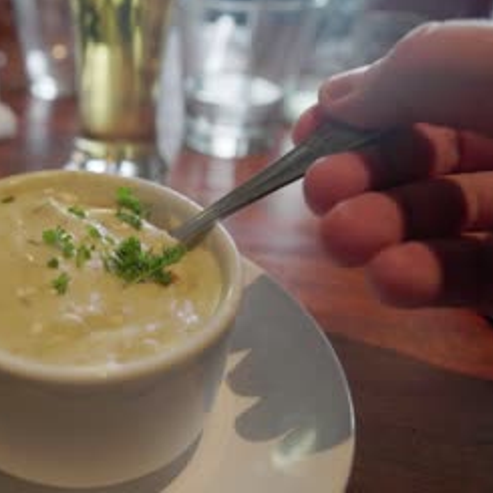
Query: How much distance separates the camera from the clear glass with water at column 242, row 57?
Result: approx. 0.464 m
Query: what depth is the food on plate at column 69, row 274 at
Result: approx. 0.252 m
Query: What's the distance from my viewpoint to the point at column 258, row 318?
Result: approx. 0.287 m
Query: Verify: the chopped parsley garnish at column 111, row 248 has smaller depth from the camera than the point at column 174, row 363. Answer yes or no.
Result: no
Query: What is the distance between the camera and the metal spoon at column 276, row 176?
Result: approx. 0.264 m
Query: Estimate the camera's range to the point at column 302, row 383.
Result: approx. 0.260 m
